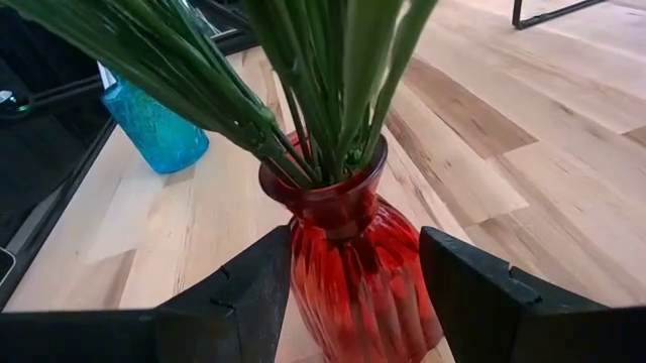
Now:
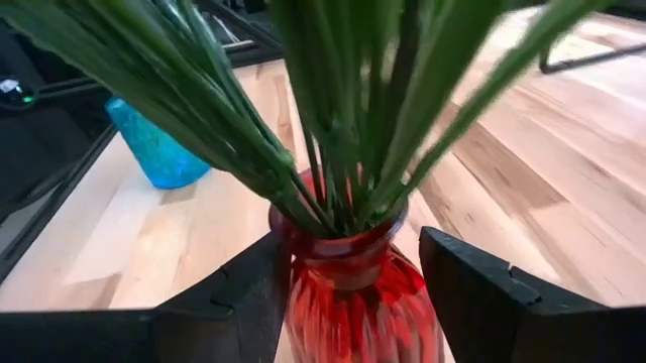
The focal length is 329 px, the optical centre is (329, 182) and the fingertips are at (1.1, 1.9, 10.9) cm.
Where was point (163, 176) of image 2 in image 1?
[163, 162]
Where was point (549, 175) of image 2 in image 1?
[521, 121]
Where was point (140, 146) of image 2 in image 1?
[139, 133]
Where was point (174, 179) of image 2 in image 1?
[174, 163]
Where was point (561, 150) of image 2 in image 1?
[532, 97]
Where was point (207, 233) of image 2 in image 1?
[209, 206]
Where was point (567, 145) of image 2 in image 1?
[538, 92]
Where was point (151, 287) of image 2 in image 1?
[164, 257]
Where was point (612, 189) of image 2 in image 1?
[578, 125]
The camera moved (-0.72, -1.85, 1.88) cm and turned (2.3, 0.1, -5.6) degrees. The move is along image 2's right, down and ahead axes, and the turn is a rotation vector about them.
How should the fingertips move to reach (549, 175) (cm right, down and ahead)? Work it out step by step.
Same point in image 1: (521, 121)
Lens distortion: small
Corrected for the turn = (521, 121) rotated by (-2.3, -0.1, 5.6) degrees = (524, 153)
Disparity in x = 524 - 549 = -25 px
Pixels from centre = 524 - 329 = 195 px
Depth = (focal length * move right - pixels from centre * move ahead) / disparity = (329 * (-0.72) - 195 * 1.88) / (-25) = (-236.88 - 366.6) / (-25) = -603.48 / (-25) = 24.1 cm
Right of the camera ~ 16.3 cm
Down from the camera ~ -0.5 cm
From the fingertips = (right, down, depth) - fingertips = (16.3, -0.5, 24.1) - (1.1, 1.9, 10.9) = (15.2, -2.4, 13.2) cm
Between the fingers? no
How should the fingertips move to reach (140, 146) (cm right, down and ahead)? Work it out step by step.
Same point in image 1: (139, 133)
Lens distortion: small
Corrected for the turn = (139, 133) rotated by (-2.3, -0.1, 5.6) degrees = (144, 128)
Disparity in y = 128 - 146 = -18 px
Pixels from centre = 128 - 182 = -54 px
Depth = (focal length * move down - pixels from centre * move ahead) / disparity = (329 * (-1.85) - (-54) * 1.88) / (-18) = (-608.65 - (-101.52)) / (-18) = -507.13 / (-18) = 28.2 cm
Right of the camera = (x - centre x) * depth / focal length = (140 - 329) * 28.2 / 329 = -16.2 cm
Down from the camera = (y - centre y) * depth / focal length = (146 - 182) * 28.2 / 329 = -3.1 cm
From the fingertips = (right, down, depth) - fingertips = (-16.2, -3.1, 28.2) - (1.1, 1.9, 10.9) = (-17.3, -5.0, 17.3) cm
Between the fingers? no
